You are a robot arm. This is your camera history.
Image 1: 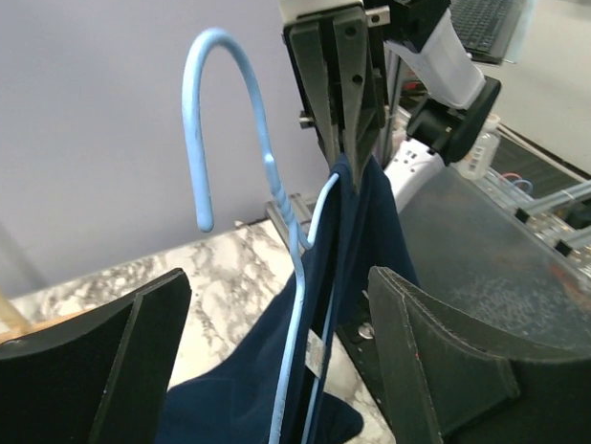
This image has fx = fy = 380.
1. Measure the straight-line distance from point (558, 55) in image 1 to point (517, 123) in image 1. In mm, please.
480 millimetres
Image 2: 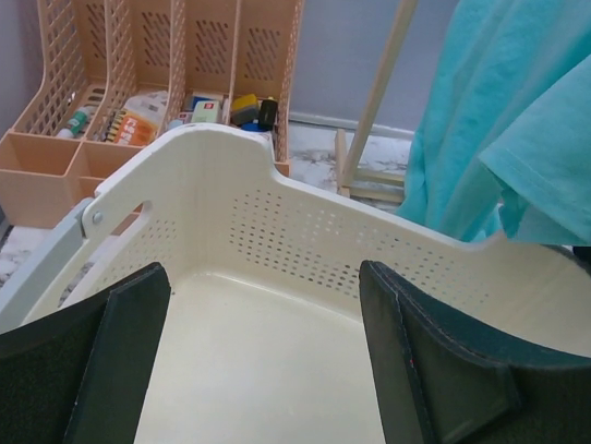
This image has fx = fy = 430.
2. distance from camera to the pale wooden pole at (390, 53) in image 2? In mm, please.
460 millimetres
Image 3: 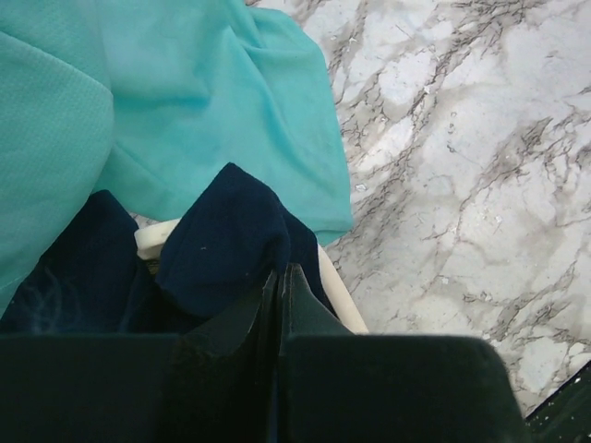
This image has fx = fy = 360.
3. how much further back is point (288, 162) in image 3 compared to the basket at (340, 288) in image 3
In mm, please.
191 millimetres
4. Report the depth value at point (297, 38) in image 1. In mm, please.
267 millimetres
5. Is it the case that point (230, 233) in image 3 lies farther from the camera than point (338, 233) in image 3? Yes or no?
no
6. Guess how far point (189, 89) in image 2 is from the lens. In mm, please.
712 millimetres
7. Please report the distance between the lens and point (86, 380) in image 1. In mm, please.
74 millimetres
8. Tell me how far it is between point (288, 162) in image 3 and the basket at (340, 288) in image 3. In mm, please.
212 millimetres
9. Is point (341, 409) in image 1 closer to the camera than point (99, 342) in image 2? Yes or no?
no
